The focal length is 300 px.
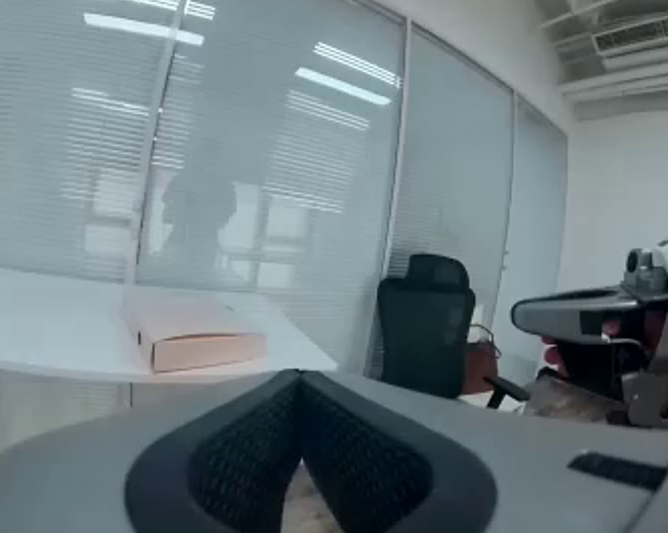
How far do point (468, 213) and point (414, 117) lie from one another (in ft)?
2.25

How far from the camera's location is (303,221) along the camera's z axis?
1.26 m

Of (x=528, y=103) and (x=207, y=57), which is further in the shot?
(x=528, y=103)

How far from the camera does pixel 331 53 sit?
117.7 centimetres

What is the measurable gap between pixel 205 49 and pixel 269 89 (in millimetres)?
305

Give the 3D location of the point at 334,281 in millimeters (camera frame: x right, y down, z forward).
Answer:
(1, 69, 1386)

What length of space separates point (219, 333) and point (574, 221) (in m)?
3.28

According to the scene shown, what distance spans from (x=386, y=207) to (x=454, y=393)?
0.98 metres

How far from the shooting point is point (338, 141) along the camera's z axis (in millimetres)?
1271

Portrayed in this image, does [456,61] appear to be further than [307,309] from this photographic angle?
Yes

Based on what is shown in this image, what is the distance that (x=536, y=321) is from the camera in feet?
0.73

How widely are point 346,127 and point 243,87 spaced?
489 mm

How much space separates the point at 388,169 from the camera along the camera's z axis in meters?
1.43

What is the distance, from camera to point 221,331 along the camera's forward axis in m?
0.58

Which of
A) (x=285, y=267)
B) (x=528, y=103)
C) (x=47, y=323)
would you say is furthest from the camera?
(x=528, y=103)

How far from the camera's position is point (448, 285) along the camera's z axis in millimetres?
1454

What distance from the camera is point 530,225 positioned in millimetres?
2209

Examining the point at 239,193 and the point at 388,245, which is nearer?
the point at 239,193

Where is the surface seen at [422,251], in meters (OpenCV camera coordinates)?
(0.476, -0.076, 1.617)

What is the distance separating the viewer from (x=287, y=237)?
48.68 inches

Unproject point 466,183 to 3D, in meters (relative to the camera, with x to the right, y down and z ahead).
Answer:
(0.809, -0.486, 1.729)

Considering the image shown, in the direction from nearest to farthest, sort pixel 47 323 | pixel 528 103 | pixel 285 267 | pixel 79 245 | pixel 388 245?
pixel 47 323 → pixel 79 245 → pixel 285 267 → pixel 388 245 → pixel 528 103

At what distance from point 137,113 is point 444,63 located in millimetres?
1670
